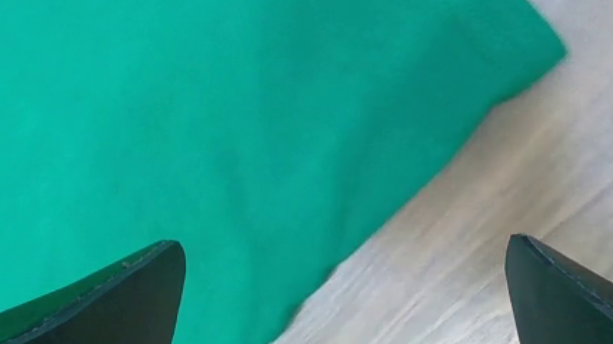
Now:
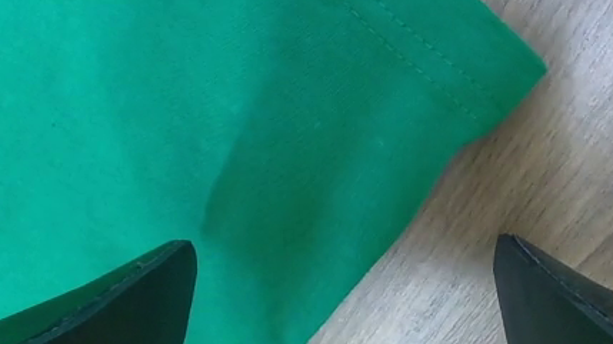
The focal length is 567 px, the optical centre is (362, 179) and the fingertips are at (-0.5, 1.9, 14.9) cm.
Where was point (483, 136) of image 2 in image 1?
[515, 92]
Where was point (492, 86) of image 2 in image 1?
[527, 55]
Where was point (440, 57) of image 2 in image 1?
[493, 33]
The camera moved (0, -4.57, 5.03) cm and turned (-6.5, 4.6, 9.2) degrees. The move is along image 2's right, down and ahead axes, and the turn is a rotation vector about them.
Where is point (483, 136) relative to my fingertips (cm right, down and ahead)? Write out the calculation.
Same point in image 1: (515, 92)
Lens distortion: small
Without the rotation = (515, 92) rotated by (6.5, -4.6, -9.2) degrees = (450, 7)
Disparity in y = 7 − 136 = -129 px
Pixels from centre = 7 − 179 = -172 px
Depth = (focal length × move down − pixels from centre × move ahead) ÷ disparity = (567 × (-4.57) − (-172) × 5.03) ÷ (-129) = (-2591.19 − (-865.16)) ÷ (-129) = -1726.03 ÷ (-129) = 13.4 cm
Right of the camera = (x − centre x) × depth ÷ focal length = (483 − 362) × 13.4 ÷ 567 = 2.9 cm
Down from the camera = (y − centre y) × depth ÷ focal length = (136 − 179) × 13.4 ÷ 567 = -1.0 cm
From the fingertips = (right, down, depth) − fingertips = (2.9, -1.0, 13.4) − (-0.5, 1.9, 14.9) = (3.4, -2.9, -1.5) cm
Between the fingers? no
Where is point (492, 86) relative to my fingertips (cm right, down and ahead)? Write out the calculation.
Same point in image 1: (527, 55)
Lens distortion: small
Without the rotation = (527, 55) rotated by (6.5, -4.6, -9.2) degrees = (456, -33)
Disparity in y = -33 − 86 = -119 px
Pixels from centre = -33 − 179 = -212 px
Depth = (focal length × move down − pixels from centre × move ahead) ÷ disparity = (567 × (-4.57) − (-212) × 5.03) ÷ (-119) = (-2591.19 − (-1066.36)) ÷ (-119) = -1524.83 ÷ (-119) = 12.8 cm
Right of the camera = (x − centre x) × depth ÷ focal length = (492 − 362) × 12.8 ÷ 567 = 2.9 cm
Down from the camera = (y − centre y) × depth ÷ focal length = (86 − 179) × 12.8 ÷ 567 = -2.1 cm
From the fingertips = (right, down, depth) − fingertips = (2.9, -2.1, 12.8) − (-0.5, 1.9, 14.9) = (3.4, -4.0, -2.1) cm
Between the fingers? no
